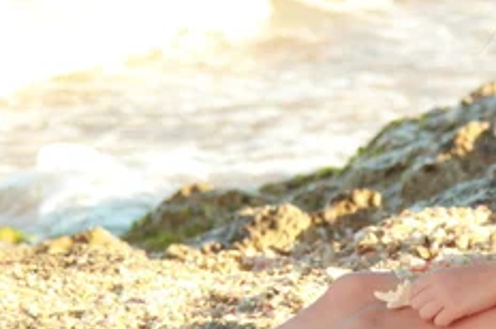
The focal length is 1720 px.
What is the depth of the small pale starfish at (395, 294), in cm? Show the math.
Opposite edges: (374, 296), (411, 281)
Physical span ≈ 7.8 cm
Span in pixels = √((411 − 374)² + (296 − 281)²) = 40 px
Depth = focal length × physical span / span in pixels = 1720 × 7.8 / 40 = 335.4 cm
